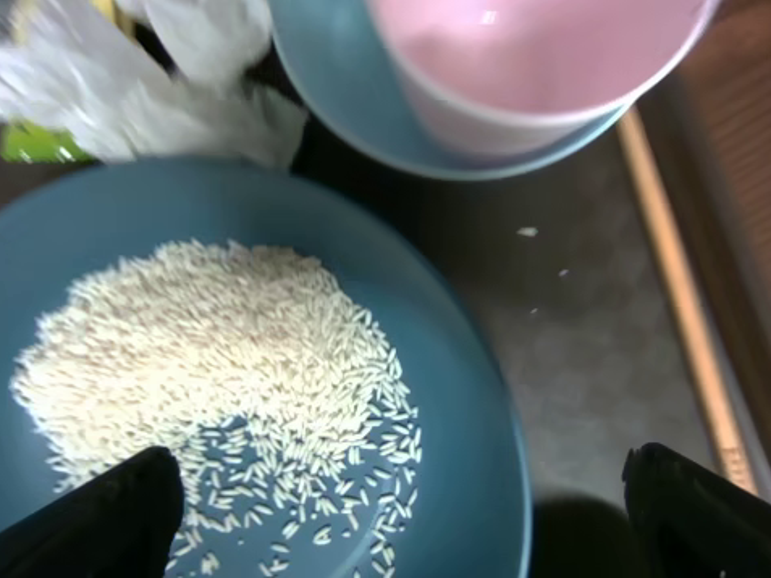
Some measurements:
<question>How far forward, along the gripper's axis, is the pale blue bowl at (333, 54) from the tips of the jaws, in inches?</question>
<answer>4.1 in</answer>
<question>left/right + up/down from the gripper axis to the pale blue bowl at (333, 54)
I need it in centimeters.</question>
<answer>1.9 cm to the left, then 6.6 cm up</answer>
